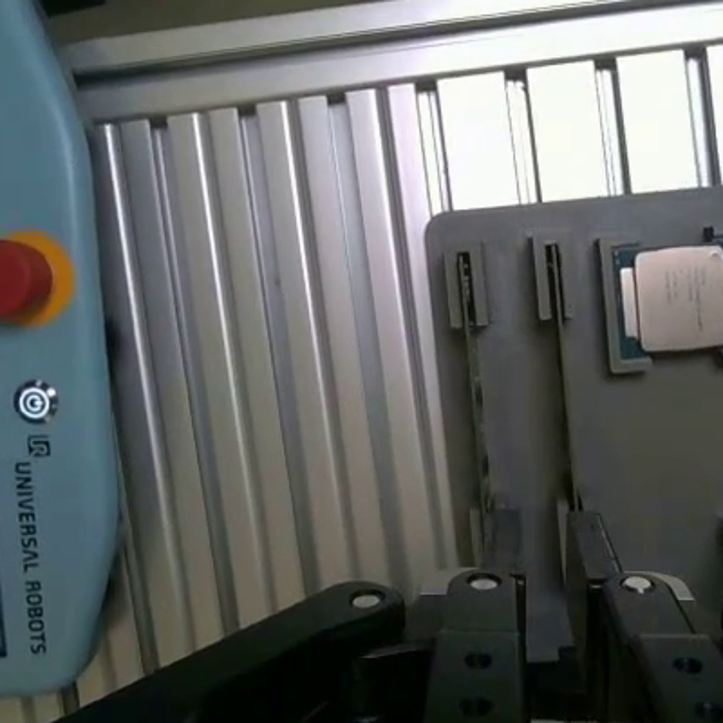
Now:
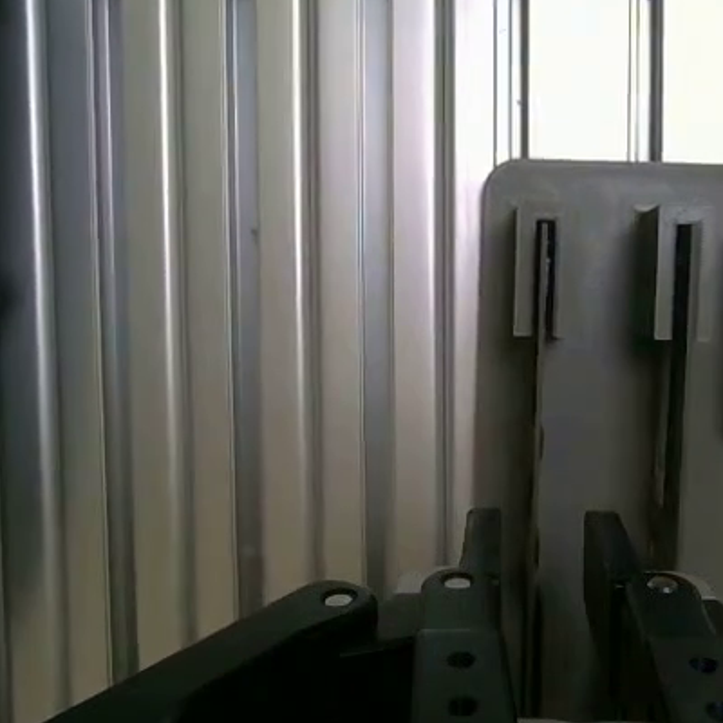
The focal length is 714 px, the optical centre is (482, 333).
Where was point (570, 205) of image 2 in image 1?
[478, 239]
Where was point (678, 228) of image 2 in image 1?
[546, 248]
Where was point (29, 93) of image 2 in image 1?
[117, 207]
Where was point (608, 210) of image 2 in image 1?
[505, 239]
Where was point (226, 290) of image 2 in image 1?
[263, 321]
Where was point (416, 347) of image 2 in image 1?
[393, 345]
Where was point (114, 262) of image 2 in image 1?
[185, 312]
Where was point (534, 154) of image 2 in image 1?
[455, 206]
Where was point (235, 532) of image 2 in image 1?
[288, 483]
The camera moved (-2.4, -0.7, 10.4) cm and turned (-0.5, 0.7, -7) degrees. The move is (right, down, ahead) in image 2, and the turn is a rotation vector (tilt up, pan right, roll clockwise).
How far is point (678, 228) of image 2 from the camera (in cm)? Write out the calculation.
In image 1: (546, 248)
Lens distortion: small
With the camera's turn undone = (546, 248) rotated by (0.5, -0.7, 7) degrees = (548, 250)
Parallax in x = 548 − 678 = -130 px
Pixels from centre = 548 − 482 = 66 px
Depth = (focal length × move right − pixels from centre × move ahead) / parallax = (714 × (-2.4) − 66 × 10.4) / (-130) = (-1713.6 − 686.4) / (-130) = -2400 / (-130) = 18.5 cm
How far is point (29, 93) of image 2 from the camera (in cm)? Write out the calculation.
In image 1: (117, 207)
Lens distortion: small
With the camera's turn undone = (117, 207) rotated by (0.5, -0.7, 7) degrees = (124, 155)
Parallax in x = 124 − 29 = 95 px
Pixels from centre = 124 − 482 = -358 px
Depth = (focal length × move right − pixels from centre × move ahead) / parallax = (714 × (-2.4) − (-358) × 10.4) / 95 = (-1713.6 − (-3723.2)) / 95 = 2009.6 / 95 = 21.2 cm
